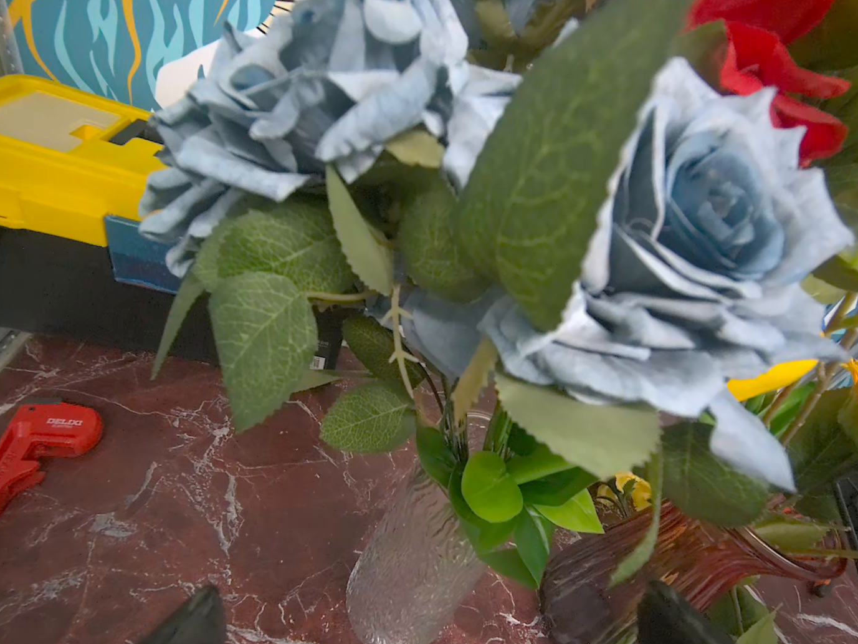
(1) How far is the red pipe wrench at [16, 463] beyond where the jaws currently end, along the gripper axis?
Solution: 0.188 meters
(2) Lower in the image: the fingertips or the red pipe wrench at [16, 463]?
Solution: the fingertips
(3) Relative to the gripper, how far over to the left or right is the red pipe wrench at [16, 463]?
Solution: 0.314 meters left
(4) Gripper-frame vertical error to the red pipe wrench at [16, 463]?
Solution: 0.119 meters down
